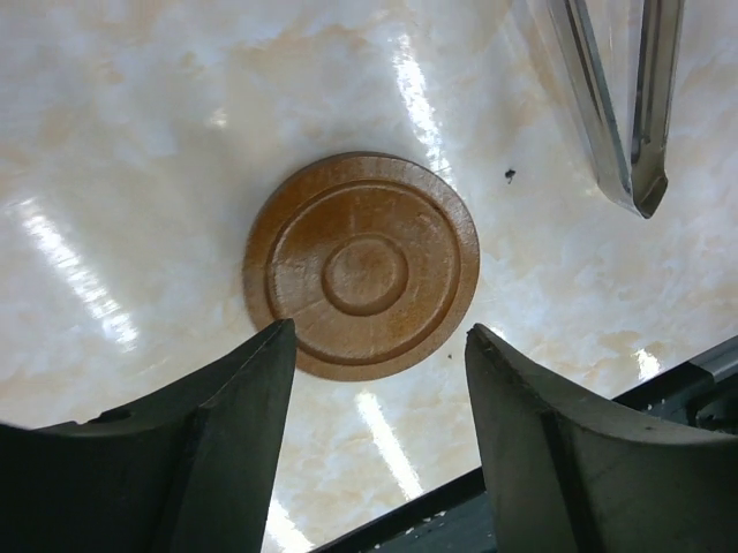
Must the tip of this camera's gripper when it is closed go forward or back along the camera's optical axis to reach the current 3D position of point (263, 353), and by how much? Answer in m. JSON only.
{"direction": "back", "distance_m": 0.036}

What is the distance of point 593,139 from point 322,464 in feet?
0.73

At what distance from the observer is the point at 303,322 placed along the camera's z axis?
207 millimetres

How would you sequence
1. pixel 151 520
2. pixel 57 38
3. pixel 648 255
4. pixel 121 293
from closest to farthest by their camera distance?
1. pixel 151 520
2. pixel 57 38
3. pixel 121 293
4. pixel 648 255

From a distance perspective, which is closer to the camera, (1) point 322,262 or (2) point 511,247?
(1) point 322,262

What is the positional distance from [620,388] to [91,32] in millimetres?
330

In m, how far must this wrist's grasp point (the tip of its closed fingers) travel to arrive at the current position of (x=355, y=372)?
0.08

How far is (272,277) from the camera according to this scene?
7.63 inches

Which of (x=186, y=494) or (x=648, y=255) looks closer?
(x=186, y=494)

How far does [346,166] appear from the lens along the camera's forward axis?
7.29 inches

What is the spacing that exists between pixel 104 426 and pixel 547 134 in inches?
8.19

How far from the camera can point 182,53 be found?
0.16 m

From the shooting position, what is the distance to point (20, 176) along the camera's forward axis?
166 millimetres

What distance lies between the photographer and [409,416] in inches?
10.04

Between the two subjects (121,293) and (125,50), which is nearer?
(125,50)

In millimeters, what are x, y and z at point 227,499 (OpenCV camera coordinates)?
(-29, 44, 88)

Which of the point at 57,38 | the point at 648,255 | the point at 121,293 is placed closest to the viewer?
the point at 57,38

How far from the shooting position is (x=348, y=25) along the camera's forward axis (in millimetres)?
174

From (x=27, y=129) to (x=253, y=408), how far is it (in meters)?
0.14

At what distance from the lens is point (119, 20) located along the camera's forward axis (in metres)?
0.16

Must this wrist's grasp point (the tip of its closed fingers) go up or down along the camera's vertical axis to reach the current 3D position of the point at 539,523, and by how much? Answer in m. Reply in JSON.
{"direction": "down", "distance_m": 0.025}

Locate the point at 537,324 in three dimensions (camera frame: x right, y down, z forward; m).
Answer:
(0.091, 0.026, 0.252)

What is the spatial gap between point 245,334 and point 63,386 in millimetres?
83

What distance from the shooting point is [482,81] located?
0.19m

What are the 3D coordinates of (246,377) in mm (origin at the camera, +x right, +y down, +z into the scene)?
(-28, 22, 99)

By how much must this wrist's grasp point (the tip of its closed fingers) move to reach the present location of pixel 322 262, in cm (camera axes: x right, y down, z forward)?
(-2.4, -2.6, 5.1)

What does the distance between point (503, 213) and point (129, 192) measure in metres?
0.17
